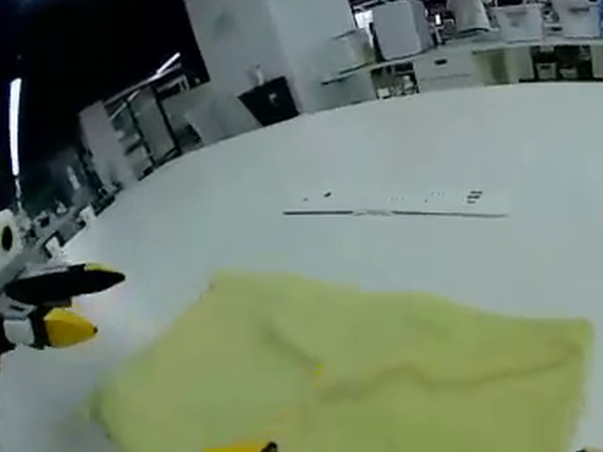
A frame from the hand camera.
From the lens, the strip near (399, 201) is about 0.401 metres away.
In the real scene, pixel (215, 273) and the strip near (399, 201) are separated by 0.232 metres, point to point.
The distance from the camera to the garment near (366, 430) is 0.176 metres.
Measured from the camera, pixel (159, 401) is 0.275 metres away.
